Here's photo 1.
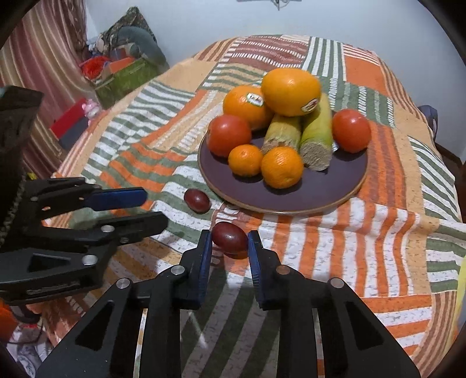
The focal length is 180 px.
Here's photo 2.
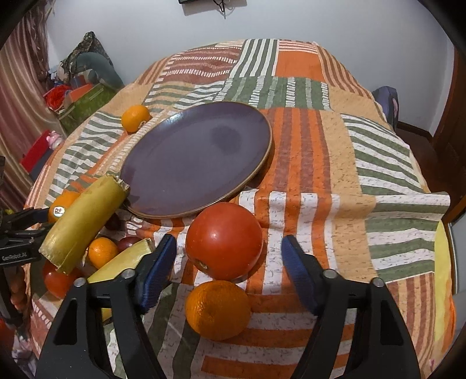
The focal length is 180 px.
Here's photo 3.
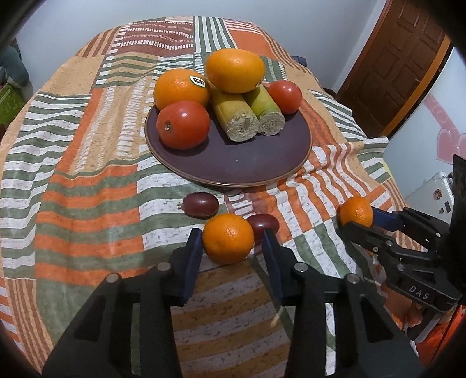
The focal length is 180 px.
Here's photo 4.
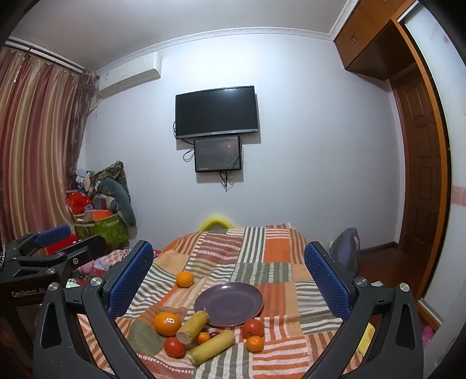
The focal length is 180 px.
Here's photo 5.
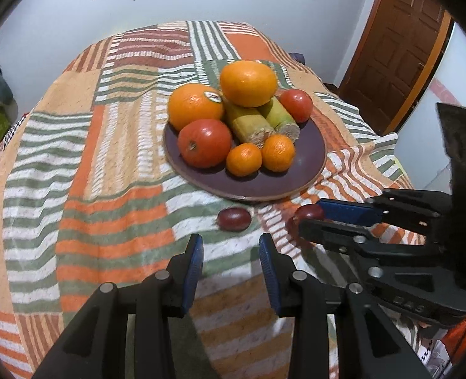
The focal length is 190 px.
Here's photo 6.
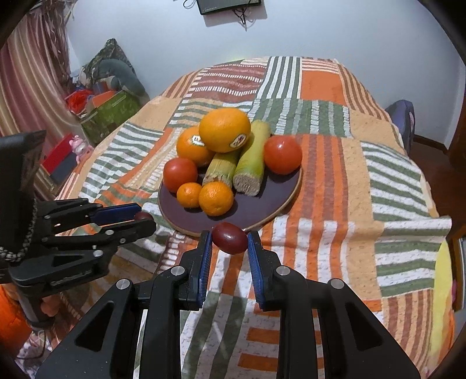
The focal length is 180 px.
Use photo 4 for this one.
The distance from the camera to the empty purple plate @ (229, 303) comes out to 44.8 cm.
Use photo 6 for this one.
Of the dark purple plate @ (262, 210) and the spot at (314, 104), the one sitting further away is the spot at (314, 104).
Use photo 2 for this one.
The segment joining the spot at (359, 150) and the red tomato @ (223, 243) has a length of 19.0 cm.
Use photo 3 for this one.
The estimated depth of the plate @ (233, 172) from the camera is 16.3 cm.
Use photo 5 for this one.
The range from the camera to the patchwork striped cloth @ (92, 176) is 17.4 cm.
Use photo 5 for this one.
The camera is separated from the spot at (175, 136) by 20.3 cm.
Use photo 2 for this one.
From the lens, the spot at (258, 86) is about 31.1 cm away.
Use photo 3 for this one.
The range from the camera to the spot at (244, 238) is 10.8 cm.
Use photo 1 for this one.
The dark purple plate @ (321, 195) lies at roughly 13.8 cm from the camera.
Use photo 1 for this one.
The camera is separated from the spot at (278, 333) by 8.7 cm.
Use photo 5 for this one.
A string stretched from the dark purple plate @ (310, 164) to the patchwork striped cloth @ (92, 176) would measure 24.7 cm.
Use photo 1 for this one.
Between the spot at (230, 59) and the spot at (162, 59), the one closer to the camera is the spot at (230, 59).
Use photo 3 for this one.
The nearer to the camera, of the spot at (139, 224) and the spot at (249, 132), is the spot at (139, 224).
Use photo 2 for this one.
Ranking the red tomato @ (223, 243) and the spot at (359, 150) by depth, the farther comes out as the spot at (359, 150).
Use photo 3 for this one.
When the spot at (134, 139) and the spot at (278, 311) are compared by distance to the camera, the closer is the spot at (278, 311).
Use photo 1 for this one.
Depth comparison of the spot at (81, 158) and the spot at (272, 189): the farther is the spot at (81, 158).
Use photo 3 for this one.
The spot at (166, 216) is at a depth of 13.0 cm.
